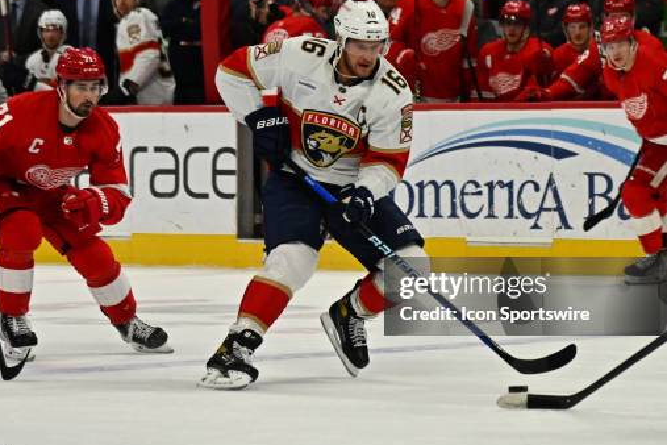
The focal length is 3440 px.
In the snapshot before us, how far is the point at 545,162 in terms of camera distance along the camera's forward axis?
1901 centimetres

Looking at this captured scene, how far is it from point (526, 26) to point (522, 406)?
9.72m

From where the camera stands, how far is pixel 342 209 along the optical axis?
11383 millimetres

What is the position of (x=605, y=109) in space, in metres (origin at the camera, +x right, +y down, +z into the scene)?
(1.49, -0.62, 18.90)

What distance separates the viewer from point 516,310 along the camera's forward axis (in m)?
14.9

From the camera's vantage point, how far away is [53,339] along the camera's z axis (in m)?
13.8

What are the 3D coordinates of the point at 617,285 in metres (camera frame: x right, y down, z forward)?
(1.48, 0.33, 17.93)

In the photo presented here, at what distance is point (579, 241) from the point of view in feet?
62.3

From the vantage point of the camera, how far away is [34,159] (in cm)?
1233

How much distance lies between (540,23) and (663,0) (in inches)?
32.2

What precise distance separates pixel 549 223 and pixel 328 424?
9.74 meters

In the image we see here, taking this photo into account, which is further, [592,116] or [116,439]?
[592,116]

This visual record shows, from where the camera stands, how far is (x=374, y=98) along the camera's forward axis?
449 inches

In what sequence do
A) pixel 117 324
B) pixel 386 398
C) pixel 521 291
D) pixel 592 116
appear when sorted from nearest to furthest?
1. pixel 386 398
2. pixel 117 324
3. pixel 521 291
4. pixel 592 116

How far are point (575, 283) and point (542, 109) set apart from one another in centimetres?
122

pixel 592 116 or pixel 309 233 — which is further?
pixel 592 116

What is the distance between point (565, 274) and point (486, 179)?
2.42ft

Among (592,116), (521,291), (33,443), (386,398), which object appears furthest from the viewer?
(592,116)

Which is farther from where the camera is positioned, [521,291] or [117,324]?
[521,291]

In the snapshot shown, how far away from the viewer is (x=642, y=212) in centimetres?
1771

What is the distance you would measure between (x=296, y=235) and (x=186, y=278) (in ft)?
25.9

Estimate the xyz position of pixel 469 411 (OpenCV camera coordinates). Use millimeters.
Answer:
(388, 541, 9880)

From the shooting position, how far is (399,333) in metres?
13.8
